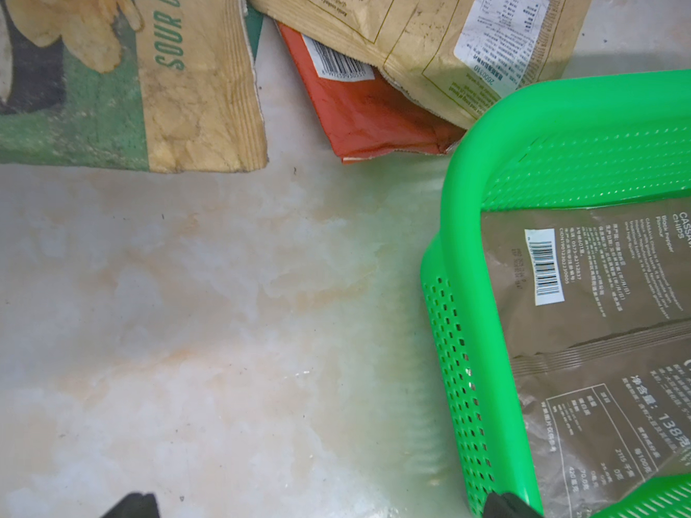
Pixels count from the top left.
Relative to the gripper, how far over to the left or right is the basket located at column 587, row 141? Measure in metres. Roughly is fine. right 0.14 m
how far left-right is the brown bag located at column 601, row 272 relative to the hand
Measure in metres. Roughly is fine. right 0.21 m
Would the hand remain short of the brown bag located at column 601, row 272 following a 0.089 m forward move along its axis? yes
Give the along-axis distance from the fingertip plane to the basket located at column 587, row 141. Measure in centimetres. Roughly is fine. 13 cm
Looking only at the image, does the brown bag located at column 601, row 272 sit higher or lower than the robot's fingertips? higher
